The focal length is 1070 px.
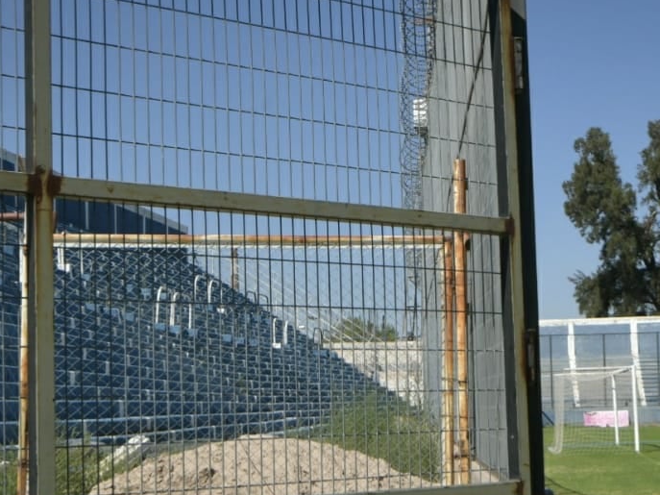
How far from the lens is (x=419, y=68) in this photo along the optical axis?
30.7 feet

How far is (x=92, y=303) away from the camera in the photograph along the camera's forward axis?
361 cm

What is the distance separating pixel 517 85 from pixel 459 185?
218 cm

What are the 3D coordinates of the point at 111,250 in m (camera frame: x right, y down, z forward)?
(-0.78, 0.01, 3.90)

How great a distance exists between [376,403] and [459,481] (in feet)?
8.91

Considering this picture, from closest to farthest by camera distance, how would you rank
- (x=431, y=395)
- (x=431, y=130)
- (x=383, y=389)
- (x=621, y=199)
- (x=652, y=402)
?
1. (x=383, y=389)
2. (x=431, y=395)
3. (x=431, y=130)
4. (x=652, y=402)
5. (x=621, y=199)

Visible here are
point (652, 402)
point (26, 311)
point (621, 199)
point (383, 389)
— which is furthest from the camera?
point (621, 199)

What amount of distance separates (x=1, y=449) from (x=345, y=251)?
1.42m

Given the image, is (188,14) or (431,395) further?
(431,395)

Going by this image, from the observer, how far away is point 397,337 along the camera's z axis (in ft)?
13.4

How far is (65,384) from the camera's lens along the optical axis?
3550mm

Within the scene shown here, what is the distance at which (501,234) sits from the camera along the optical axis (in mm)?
4233

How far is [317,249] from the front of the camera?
13.0 ft

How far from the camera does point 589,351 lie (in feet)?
146

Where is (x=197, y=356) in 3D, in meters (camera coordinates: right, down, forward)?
(-0.46, 0.38, 3.75)

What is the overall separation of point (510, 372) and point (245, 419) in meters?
1.10

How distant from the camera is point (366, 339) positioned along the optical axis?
4.05 metres

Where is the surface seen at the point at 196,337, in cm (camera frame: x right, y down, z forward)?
(-46, 32, 375)

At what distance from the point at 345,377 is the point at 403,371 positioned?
11.2 inches

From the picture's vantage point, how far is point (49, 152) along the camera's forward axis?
3.47 metres

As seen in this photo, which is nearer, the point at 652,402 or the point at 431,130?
the point at 431,130

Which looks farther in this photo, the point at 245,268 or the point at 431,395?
the point at 431,395

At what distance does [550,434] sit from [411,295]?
2988 cm
